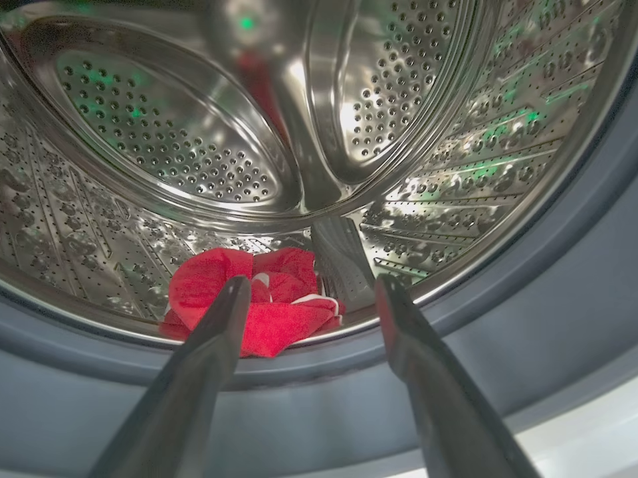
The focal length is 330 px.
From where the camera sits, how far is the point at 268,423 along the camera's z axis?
16.7 cm

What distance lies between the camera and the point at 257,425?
0.546 ft

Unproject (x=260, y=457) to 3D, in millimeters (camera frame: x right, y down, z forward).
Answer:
(-29, 111, 155)

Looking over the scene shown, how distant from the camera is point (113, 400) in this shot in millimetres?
170

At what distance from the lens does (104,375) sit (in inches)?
7.11

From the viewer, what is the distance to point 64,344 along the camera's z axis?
183 mm

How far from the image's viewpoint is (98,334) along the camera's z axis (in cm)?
19.7

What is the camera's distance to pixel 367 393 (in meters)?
0.165

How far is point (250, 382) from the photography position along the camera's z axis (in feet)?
0.609
